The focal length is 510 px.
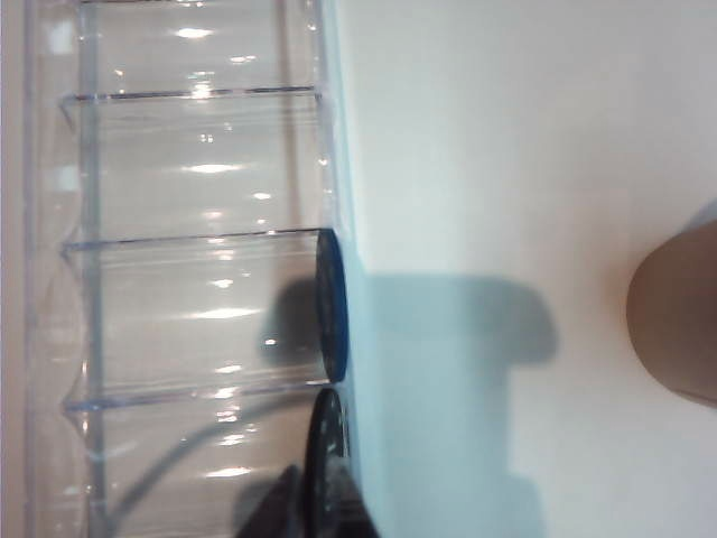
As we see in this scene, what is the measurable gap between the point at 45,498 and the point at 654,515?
17.0 cm

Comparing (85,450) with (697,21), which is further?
(697,21)

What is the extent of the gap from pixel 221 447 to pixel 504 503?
81 mm

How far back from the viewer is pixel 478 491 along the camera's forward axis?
0.475 ft

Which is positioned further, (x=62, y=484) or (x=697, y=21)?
(x=697, y=21)

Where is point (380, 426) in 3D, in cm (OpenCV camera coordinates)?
(0.4, 4.5, 14.5)

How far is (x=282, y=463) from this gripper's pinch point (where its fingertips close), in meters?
0.050

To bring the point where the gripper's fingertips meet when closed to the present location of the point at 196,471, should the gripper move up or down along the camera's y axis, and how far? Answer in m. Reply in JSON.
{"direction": "down", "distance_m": 0.018}

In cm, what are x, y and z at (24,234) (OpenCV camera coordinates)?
(-9.7, -0.9, 14.6)

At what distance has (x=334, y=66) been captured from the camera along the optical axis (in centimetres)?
15.8

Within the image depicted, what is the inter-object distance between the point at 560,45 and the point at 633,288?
0.268 feet

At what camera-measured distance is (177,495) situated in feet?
0.452

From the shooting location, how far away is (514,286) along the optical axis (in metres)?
0.154

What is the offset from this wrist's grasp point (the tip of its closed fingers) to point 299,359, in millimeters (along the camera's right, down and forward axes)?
(-10, -11, 49)

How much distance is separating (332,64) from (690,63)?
0.119 meters

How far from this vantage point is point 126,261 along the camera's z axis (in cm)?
14.5

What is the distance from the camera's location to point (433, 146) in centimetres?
15.9

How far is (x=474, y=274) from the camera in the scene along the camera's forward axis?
0.504 ft

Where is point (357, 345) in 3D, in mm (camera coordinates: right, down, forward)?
(-2, 23, 148)

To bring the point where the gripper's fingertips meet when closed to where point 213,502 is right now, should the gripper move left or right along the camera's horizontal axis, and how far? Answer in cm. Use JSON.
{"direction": "left", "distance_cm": 3.2}

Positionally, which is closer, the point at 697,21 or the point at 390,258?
the point at 390,258

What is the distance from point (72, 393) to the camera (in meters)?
0.140

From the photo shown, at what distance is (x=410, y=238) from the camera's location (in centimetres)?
15.3

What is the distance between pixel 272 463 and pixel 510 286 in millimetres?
85

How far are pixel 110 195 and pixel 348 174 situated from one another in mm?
69
